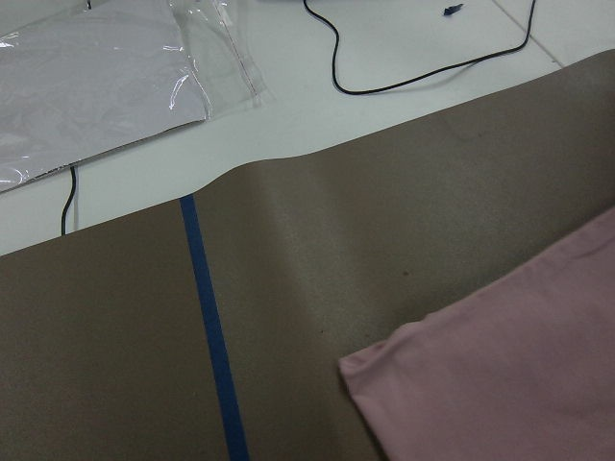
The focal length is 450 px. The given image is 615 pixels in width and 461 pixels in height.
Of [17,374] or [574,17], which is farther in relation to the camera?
[574,17]

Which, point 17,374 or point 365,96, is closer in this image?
point 17,374

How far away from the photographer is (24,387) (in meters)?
0.267

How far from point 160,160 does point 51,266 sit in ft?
0.712

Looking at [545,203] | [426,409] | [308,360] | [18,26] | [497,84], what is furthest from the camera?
[18,26]

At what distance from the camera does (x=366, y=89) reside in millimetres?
524

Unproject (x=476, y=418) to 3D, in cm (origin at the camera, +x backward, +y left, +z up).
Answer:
(-22.7, -8.6, -9.4)

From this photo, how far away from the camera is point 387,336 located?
0.839 ft

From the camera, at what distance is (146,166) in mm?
500

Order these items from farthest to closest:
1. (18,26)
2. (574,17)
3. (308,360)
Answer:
(18,26) > (574,17) > (308,360)

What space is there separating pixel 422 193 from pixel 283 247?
10.1cm

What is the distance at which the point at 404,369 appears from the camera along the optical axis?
24.5cm

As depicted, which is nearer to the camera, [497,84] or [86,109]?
[497,84]

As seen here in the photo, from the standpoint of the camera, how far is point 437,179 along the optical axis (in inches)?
12.22

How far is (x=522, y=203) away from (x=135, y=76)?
496 mm

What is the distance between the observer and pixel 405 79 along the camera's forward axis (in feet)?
1.724

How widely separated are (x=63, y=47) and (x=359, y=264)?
0.575 m

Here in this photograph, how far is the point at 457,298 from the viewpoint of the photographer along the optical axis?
0.862 feet

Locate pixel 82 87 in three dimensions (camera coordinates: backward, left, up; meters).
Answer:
(-0.577, 0.292, 0.188)

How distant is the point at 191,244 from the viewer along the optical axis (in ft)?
1.006

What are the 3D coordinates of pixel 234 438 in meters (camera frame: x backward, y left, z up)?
(-0.237, 0.039, -0.109)

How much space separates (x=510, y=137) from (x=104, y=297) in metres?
0.302

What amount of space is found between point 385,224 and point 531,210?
93mm
